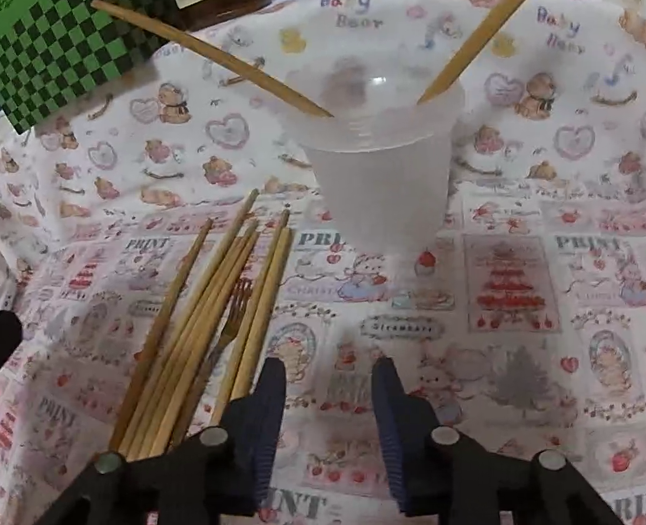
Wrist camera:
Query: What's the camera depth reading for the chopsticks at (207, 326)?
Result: roughly 209 mm
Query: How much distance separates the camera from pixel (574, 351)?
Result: roughly 148 mm
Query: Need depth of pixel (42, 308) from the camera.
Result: roughly 276 mm
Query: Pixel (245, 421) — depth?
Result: roughly 85 mm
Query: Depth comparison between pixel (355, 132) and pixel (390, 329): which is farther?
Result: pixel (390, 329)
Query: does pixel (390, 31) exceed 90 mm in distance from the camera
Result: yes
